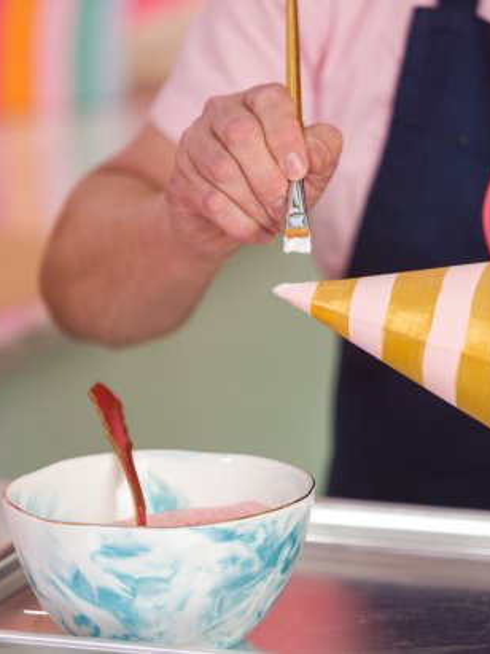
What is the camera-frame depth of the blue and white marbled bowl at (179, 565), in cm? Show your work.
Opposite edges: (4, 509), (308, 530)
Physical span parallel to the image plane ≈ 14.1 cm
Span in pixels = √((308 − 4)² + (530 − 509)²) = 305 px
Focal length ≈ 2710 px
Depth = focal length × physical span / span in pixels = 2710 × 14.1 / 305 = 125.3 cm
